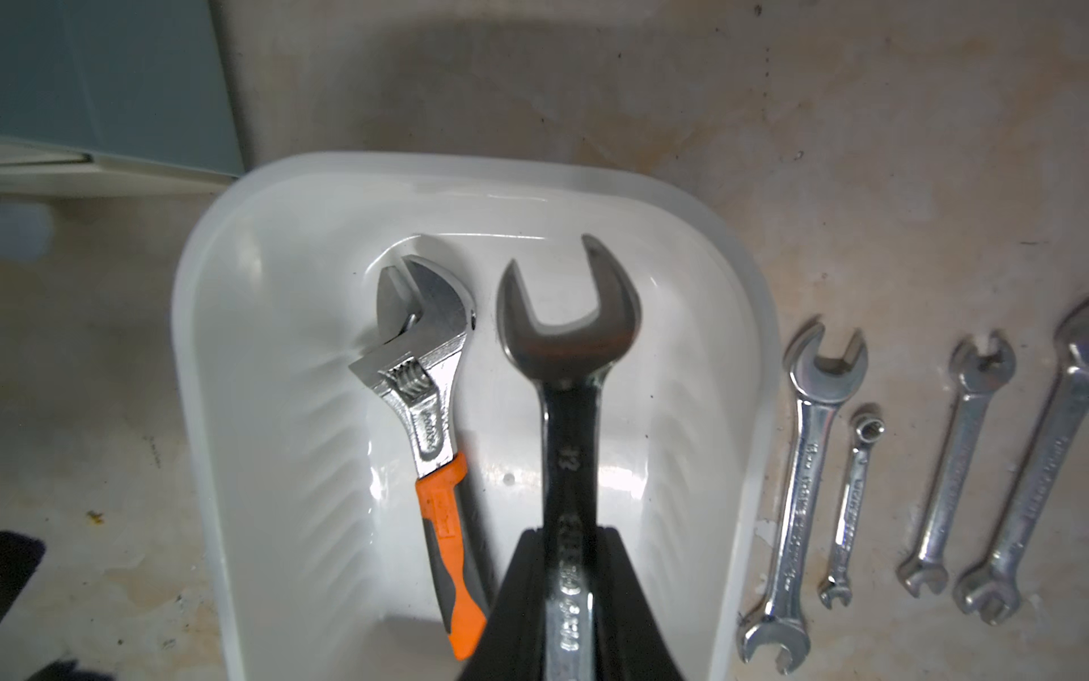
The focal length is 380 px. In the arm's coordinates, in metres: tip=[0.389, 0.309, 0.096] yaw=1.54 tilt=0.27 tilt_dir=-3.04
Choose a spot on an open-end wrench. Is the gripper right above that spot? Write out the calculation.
Open-end wrench: at (569, 331)
Going straight down, the gripper lands at: (551, 554)
Gap right in the picture ~ 0.002 m
Gap up in the picture ~ 0.055 m
Picture right, in the arm's axes = (cos(yaw), sin(yaw)) = (cos(1.54), sin(1.54)) = (0.031, 1.000)
Picture up, in the arm's axes = (-sin(yaw), cos(yaw)) = (-1.000, 0.031)
Move = gap right * picture right + gap up * picture up = 0.002 * (0.031, 1.000) + 0.055 * (-1.000, 0.031) = (-0.055, 0.004) m
Target = tip + move = (0.389, 0.309) + (-0.055, 0.004) = (0.334, 0.313) m
Length of the move = sqrt((-0.055)**2 + 0.004**2) = 0.055 m
Lined up (within 0.02 m)? 0.055 >= 0.02, so no
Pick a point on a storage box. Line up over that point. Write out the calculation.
Storage box: at (194, 365)
Going straight down, the gripper lands at: (551, 554)
Gap right in the picture ~ -0.097 m
Gap up in the picture ~ 0.040 m
Picture right, in the arm's axes = (cos(yaw), sin(yaw)) = (cos(1.54), sin(1.54)) = (0.031, 1.000)
Picture up, in the arm's axes = (-sin(yaw), cos(yaw)) = (-1.000, 0.031)
Move = gap right * picture right + gap up * picture up = -0.097 * (0.031, 1.000) + 0.040 * (-1.000, 0.031) = (-0.043, -0.096) m
Target = tip + move = (0.389, 0.309) + (-0.043, -0.096) = (0.346, 0.213) m
Length of the move = sqrt((-0.043)**2 + (-0.096)**2) = 0.105 m
Lined up already (within 0.02 m)? 0.105 >= 0.02, so no
